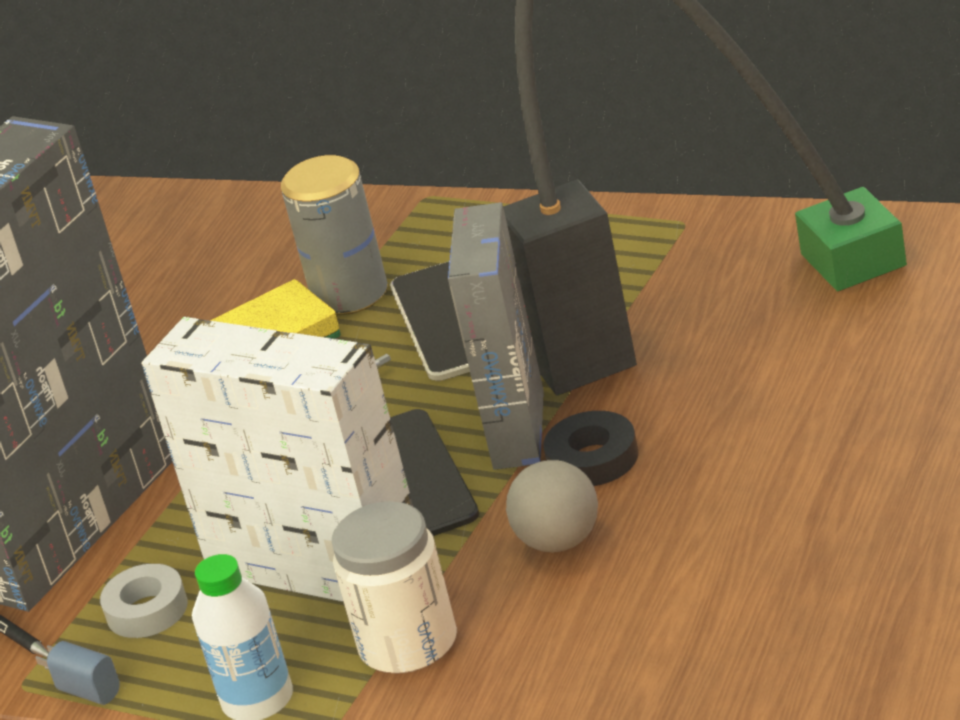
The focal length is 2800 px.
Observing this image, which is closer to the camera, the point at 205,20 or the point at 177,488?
the point at 177,488

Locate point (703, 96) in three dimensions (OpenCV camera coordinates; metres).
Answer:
(0.323, -0.381, 4.044)

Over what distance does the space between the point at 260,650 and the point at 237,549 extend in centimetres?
15.3

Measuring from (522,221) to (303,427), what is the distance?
29.1 centimetres

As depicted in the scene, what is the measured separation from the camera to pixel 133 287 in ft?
8.047

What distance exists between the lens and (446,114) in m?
4.144

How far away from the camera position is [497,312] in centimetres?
205.0

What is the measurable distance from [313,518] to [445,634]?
0.130 meters

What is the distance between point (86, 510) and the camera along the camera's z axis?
214.1 centimetres

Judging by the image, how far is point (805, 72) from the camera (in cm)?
404.4

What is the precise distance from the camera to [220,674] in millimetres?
1933

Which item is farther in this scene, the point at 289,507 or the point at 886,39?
the point at 886,39

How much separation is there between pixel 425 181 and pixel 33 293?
1.977 m

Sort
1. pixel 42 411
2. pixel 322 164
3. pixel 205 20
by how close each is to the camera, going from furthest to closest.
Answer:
pixel 205 20 > pixel 322 164 > pixel 42 411

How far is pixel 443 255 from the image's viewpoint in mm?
2398

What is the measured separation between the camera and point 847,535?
1.994 m

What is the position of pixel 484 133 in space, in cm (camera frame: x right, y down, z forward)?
(0.7, -33.0, 407.7)
